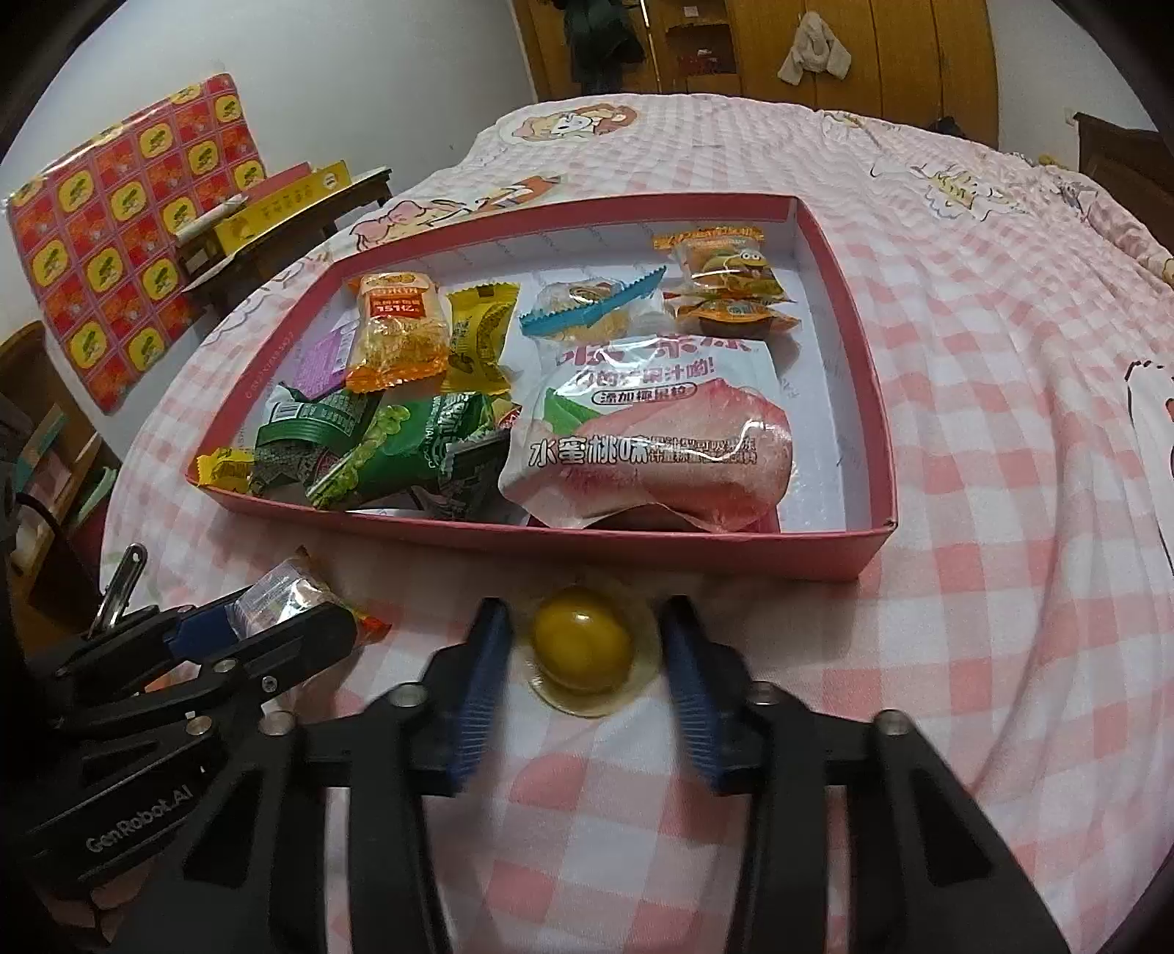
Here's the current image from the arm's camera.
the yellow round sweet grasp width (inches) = 0.9
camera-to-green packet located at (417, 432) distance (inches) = 4.7
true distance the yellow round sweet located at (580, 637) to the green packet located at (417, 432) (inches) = 2.7
